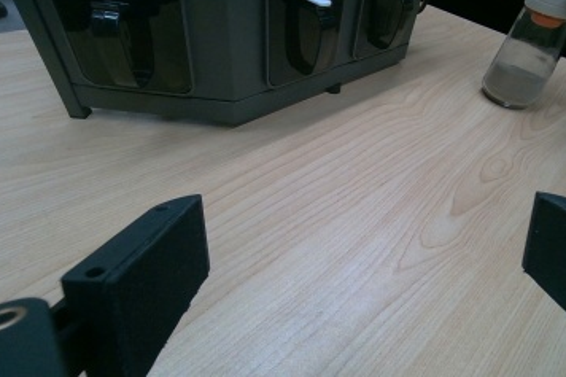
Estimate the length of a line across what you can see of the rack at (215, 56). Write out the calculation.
Physical size ≈ 35.7 cm
Opposite edges: (42, 60), (403, 60)
Size in the image = 403 - 42 = 361 px
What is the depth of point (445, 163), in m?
0.295
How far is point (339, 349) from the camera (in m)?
0.171
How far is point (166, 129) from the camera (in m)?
0.286
